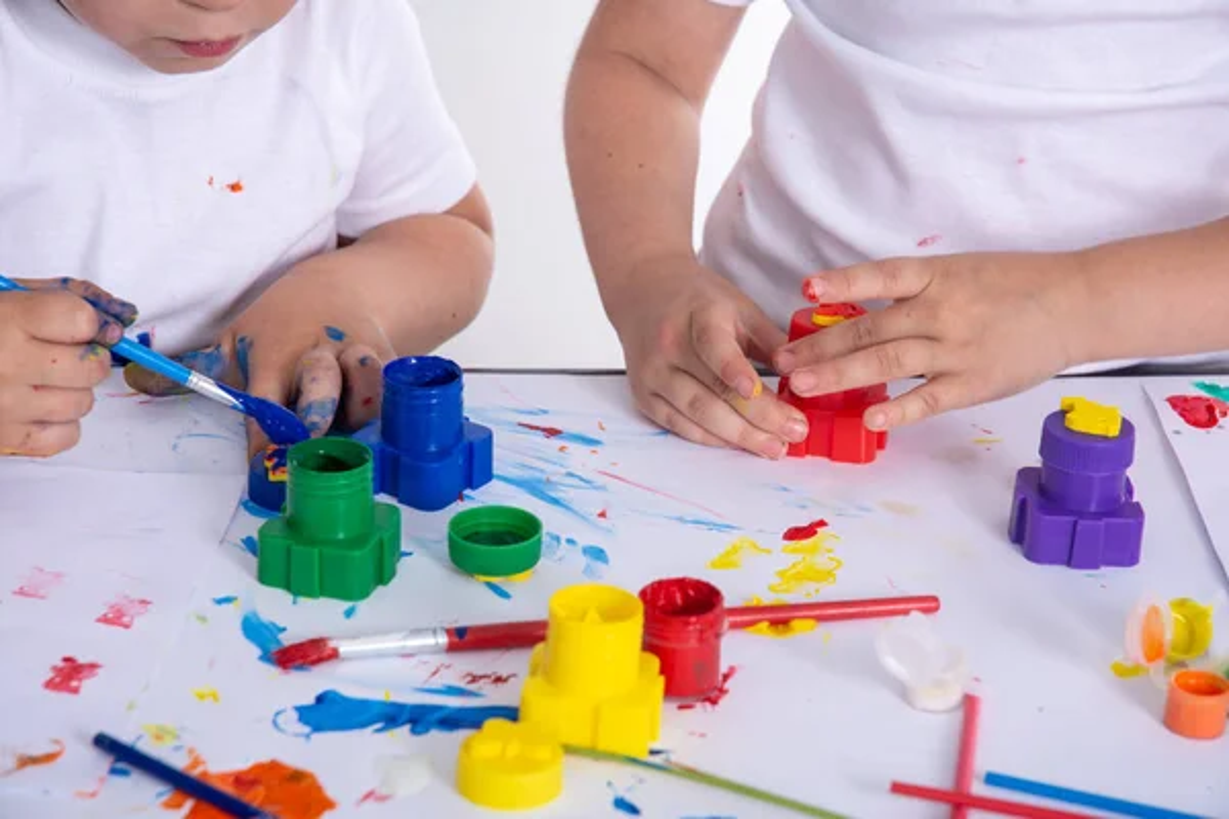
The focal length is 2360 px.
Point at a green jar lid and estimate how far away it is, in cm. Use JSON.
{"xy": [494, 541], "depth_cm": 85.9}
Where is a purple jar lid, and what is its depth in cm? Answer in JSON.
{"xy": [1084, 447], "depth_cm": 85.8}
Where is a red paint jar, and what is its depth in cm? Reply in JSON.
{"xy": [685, 633], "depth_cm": 76.7}
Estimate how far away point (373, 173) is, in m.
1.167
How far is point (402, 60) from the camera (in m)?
1.147
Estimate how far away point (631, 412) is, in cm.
99.8
